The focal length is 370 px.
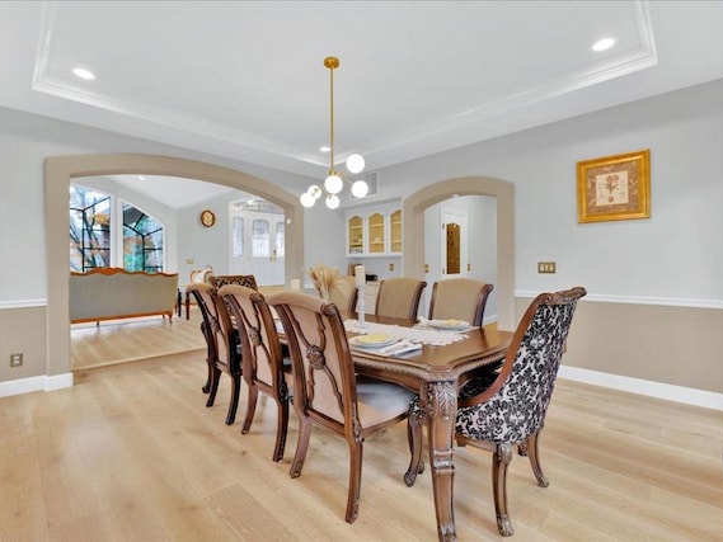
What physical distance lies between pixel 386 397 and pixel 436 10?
2166 mm

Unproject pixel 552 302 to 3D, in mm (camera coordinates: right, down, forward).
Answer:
(701, 117, 1351)

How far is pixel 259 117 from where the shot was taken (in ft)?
12.0

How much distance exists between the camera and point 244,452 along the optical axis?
223cm

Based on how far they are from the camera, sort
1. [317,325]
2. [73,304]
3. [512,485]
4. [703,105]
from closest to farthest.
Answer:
[317,325], [512,485], [703,105], [73,304]

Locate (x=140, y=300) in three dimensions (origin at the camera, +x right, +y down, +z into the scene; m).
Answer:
(-3.86, 0.51, 6.49)

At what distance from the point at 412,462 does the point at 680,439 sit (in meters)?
1.79

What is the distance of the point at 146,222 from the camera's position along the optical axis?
913 cm

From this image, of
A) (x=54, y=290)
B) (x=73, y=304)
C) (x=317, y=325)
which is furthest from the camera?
(x=73, y=304)

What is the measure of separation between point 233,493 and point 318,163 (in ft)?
13.0

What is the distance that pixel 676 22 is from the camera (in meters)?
2.14

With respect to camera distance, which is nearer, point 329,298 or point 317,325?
point 317,325

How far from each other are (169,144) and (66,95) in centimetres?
109

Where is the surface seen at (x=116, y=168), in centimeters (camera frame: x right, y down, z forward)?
(-245, -103, 371)

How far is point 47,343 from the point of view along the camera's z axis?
11.1 ft

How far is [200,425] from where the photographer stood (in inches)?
103

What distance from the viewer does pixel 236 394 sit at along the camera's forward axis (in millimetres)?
2684

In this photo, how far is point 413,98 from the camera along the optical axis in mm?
3270

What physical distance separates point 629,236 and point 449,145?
204 centimetres

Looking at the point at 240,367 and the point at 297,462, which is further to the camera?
the point at 240,367

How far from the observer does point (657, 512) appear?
64.4 inches

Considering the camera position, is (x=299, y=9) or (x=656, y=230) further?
(x=656, y=230)

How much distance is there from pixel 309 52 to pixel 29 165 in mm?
2725
